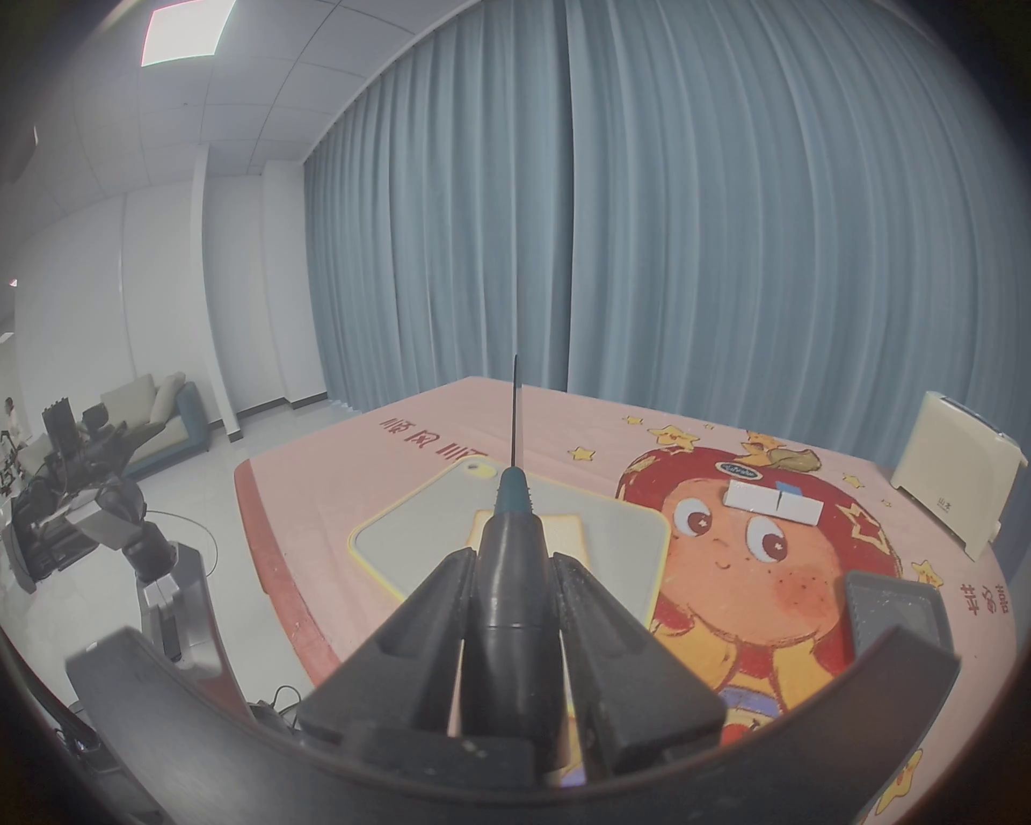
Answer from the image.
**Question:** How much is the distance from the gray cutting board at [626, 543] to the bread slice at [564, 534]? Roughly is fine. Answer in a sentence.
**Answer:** That's roughly 6 centimeters.

